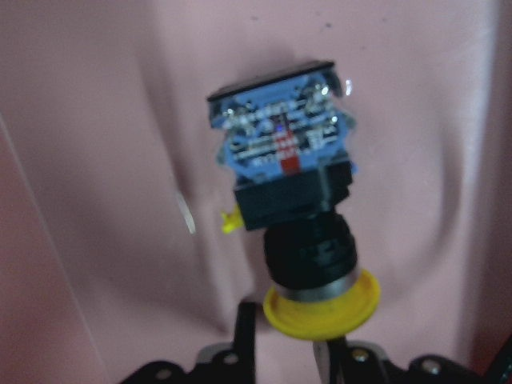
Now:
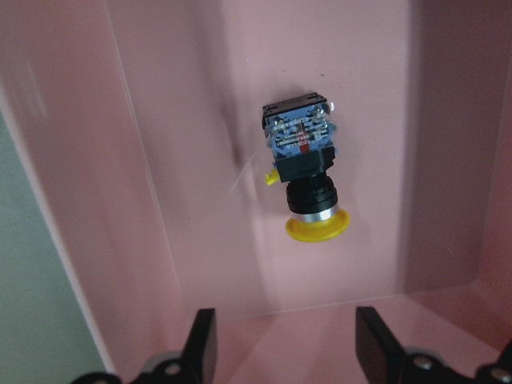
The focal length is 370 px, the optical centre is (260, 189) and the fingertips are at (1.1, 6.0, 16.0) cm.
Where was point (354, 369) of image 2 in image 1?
out of view
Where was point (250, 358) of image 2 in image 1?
out of view
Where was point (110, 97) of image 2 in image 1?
out of view
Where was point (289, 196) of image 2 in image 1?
[268, 254]
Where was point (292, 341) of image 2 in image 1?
out of view
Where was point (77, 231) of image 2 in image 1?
out of view
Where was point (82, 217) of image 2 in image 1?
out of view
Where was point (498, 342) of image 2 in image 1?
out of view
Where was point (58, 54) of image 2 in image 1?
out of view
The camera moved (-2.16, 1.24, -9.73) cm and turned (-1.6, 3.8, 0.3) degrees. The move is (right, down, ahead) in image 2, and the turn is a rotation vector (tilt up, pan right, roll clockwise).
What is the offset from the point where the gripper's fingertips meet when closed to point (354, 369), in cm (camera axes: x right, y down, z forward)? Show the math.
Match in image 1: out of view, so can't triangulate
Depth by eye ≈ 23.5 cm
Right of the camera = (x - centre x) · depth / focal length = (354 - 260) · 23.5 / 370 = 6.0 cm
Down from the camera = (y - centre y) · depth / focal length = (369 - 189) · 23.5 / 370 = 11.4 cm
From the fingertips = (right, down, depth) - fingertips = (6.0, 11.4, 23.5) - (1.1, 6.0, 16.0) = (4.9, 5.4, 7.5) cm
Between the fingers? no
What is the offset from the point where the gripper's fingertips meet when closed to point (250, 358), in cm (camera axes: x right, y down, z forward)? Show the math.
Match in image 1: out of view, so can't triangulate
Depth by eye ≈ 24.9 cm
Right of the camera = (x - centre x) · depth / focal length = (250 - 260) · 24.9 / 370 = -0.7 cm
Down from the camera = (y - centre y) · depth / focal length = (358 - 189) · 24.9 / 370 = 11.4 cm
From the fingertips = (right, down, depth) - fingertips = (-0.7, 11.4, 24.9) - (1.1, 6.0, 16.0) = (-1.8, 5.4, 8.9) cm
Between the fingers? no
